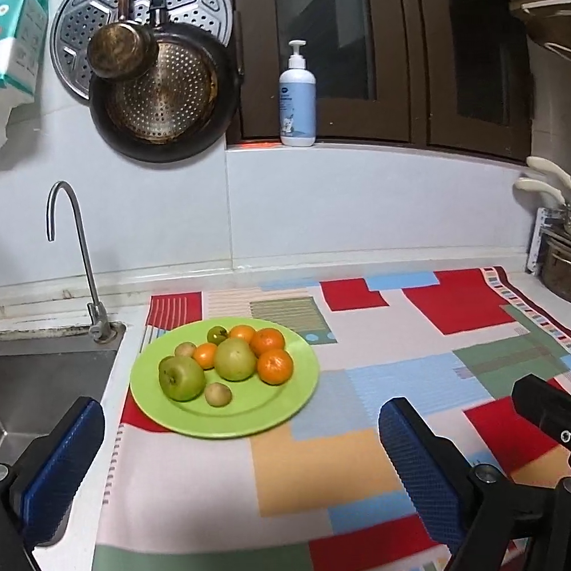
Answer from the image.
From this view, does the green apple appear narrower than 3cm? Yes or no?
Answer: no
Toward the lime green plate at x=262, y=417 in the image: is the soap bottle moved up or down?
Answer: down
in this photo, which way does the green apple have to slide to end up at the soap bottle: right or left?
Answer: right
